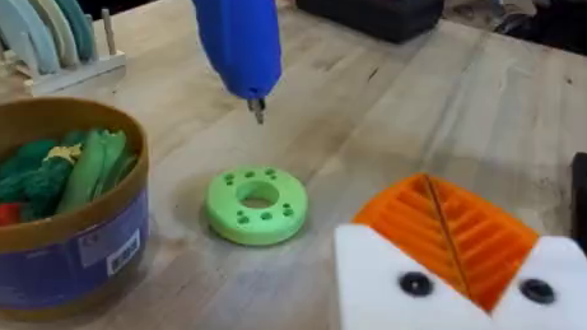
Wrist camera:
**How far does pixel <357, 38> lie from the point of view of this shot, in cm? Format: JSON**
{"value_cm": 78.3}

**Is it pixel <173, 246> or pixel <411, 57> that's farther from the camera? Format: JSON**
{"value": "pixel <411, 57>"}

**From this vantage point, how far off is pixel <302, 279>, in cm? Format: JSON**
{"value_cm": 35.7}

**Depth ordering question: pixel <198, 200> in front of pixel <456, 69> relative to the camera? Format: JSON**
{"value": true}

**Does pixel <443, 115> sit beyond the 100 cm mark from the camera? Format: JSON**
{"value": false}

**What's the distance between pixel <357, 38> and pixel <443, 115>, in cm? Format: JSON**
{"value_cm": 25.6}

